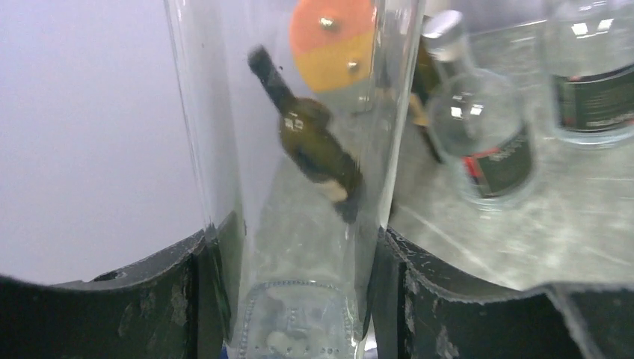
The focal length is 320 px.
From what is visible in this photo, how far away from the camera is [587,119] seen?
0.338 m

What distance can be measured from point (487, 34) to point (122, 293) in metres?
0.718

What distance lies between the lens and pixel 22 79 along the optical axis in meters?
0.440

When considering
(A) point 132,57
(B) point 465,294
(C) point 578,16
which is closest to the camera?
(B) point 465,294

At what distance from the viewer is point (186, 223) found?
23.91 inches

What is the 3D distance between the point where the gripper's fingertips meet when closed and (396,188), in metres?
0.372

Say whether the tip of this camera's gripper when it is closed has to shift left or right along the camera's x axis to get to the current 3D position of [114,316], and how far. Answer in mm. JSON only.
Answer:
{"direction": "left", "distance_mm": 26}

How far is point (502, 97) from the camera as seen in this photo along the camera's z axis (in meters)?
0.302

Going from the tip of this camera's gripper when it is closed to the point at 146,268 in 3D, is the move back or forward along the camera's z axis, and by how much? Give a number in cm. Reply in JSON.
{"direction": "back", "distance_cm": 6.5}

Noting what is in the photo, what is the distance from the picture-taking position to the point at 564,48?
308 mm

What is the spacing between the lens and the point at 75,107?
48.1 cm

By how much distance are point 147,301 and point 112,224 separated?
0.560 meters

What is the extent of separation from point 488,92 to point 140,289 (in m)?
0.331

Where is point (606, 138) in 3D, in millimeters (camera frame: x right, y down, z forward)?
(320, -47, 351)

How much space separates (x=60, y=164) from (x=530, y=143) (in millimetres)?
619

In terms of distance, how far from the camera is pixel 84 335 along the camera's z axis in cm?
4.8

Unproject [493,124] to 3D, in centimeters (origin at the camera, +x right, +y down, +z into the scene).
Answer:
(16.9, -5.5, 30.7)

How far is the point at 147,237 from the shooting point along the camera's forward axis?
56.5cm

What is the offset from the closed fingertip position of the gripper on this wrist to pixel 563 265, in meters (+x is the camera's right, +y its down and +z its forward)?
(0.253, 0.067, 0.169)

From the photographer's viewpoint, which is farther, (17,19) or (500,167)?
(17,19)

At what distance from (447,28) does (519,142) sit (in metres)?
0.139

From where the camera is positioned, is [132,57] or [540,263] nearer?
[540,263]

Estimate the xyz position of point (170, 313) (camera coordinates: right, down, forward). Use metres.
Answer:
(-0.031, 0.028, 0.069)

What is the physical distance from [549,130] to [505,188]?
0.438 ft

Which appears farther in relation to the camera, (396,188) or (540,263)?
(396,188)

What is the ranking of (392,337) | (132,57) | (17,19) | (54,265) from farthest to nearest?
(132,57) > (54,265) > (17,19) > (392,337)

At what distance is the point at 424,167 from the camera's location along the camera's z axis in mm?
492
